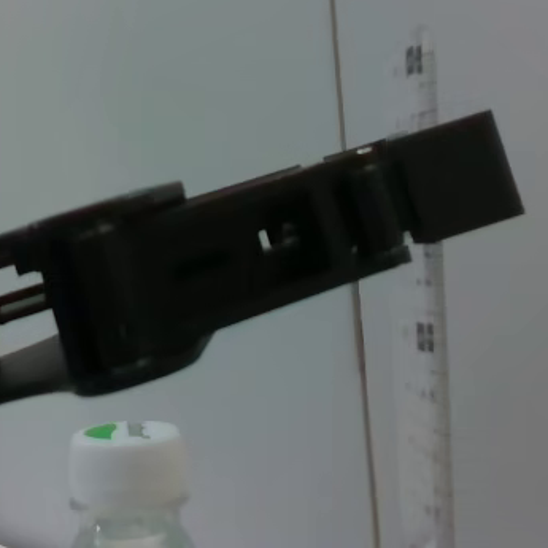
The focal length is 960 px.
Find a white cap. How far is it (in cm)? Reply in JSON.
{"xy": [129, 456], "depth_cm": 25.3}
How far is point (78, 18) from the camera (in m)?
0.668
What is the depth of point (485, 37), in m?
0.449
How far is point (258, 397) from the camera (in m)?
0.560
